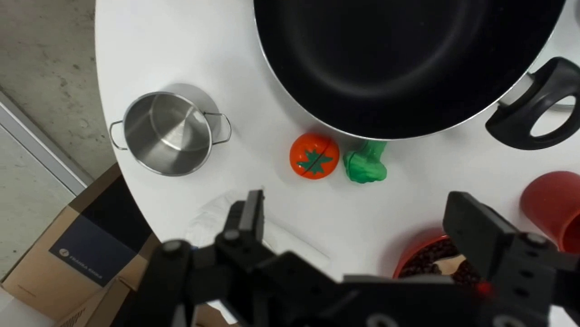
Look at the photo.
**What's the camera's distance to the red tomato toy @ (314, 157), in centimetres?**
38.0 cm.

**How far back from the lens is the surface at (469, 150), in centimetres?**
41.7 cm.

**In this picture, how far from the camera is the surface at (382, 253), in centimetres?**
48.7 cm.

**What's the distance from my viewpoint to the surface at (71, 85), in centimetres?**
115.4 cm.

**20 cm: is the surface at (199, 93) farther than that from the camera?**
Yep.

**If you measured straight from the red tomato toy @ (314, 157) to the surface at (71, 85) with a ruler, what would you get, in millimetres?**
1135 mm.

